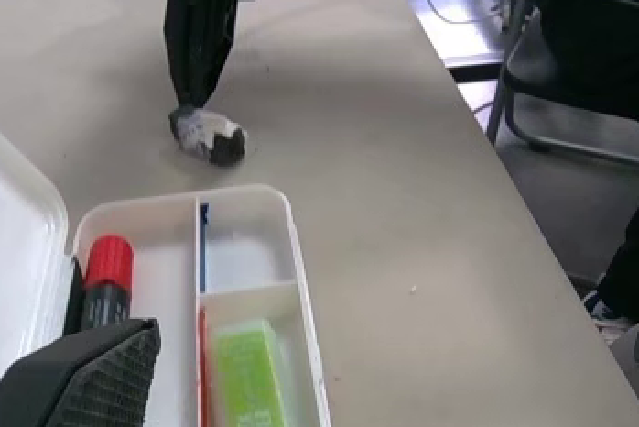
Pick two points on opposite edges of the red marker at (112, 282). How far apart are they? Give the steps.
Physical size ≈ 1.6 cm
Edges: (84, 281), (130, 284)
Size in pixels = √((130 − 84)² + (284 − 281)²) = 46 px
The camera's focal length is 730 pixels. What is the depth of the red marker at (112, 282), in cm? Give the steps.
Depth = focal length × physical size ÷ size in pixels = 730 × 1.6 ÷ 46 = 25.4 cm
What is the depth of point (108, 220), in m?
0.304
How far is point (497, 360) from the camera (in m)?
0.253
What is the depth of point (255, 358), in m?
0.240
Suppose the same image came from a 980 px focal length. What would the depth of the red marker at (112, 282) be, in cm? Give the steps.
Depth = focal length × physical size ÷ size in pixels = 980 × 1.6 ÷ 46 = 34.1 cm
